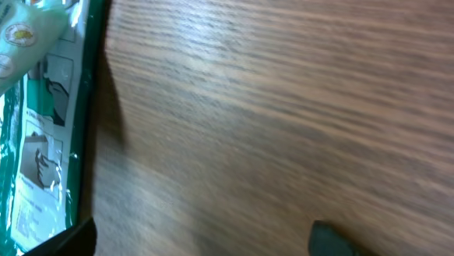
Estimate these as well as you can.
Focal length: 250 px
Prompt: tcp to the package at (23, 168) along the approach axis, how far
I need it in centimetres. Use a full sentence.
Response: The forward distance from the fingertips along the gripper's pointing direction to the package at (23, 168) is 7.6 centimetres.

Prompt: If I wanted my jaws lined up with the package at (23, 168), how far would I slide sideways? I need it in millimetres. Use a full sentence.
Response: The TCP must translate sideways to align with the package at (23, 168), by 124 millimetres left.

